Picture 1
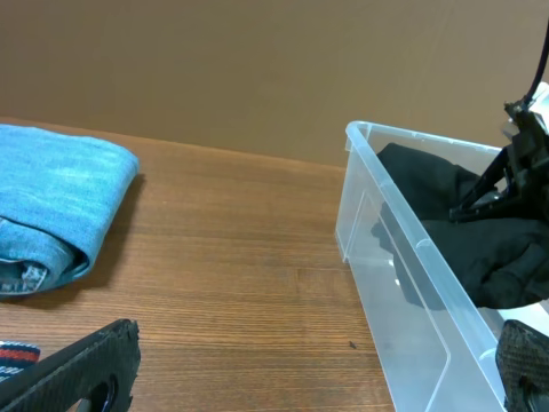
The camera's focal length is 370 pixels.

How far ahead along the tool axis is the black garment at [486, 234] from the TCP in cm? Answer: I'd say 15.9 centimeters.
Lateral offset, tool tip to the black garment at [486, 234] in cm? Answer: 11.9 centimeters right to line up with the black garment at [486, 234].
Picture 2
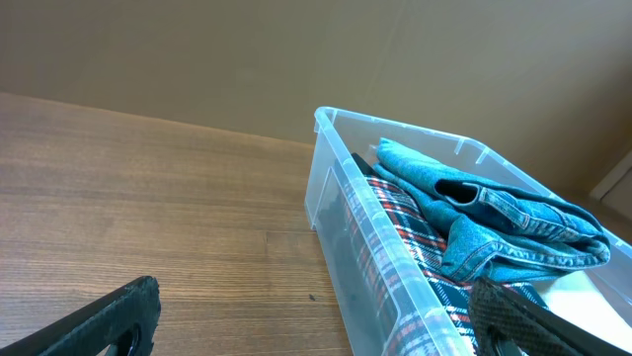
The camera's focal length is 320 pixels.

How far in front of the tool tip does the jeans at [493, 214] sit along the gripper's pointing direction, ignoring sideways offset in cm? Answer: 15.3 centimeters in the pointing direction.
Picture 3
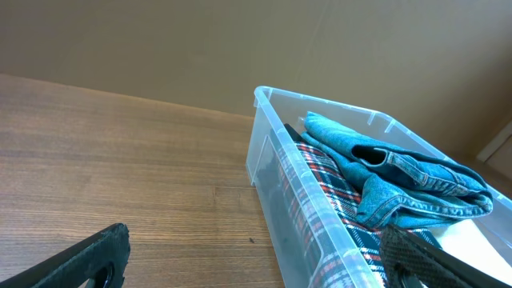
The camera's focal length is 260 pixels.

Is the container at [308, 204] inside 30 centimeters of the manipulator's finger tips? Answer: yes
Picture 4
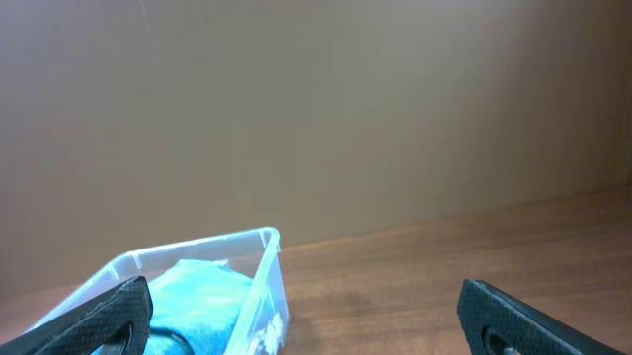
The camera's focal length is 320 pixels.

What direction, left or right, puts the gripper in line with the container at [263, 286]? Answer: Confirmed: left.
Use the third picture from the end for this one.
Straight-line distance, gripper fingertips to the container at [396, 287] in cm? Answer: The gap is 11.1 centimeters.
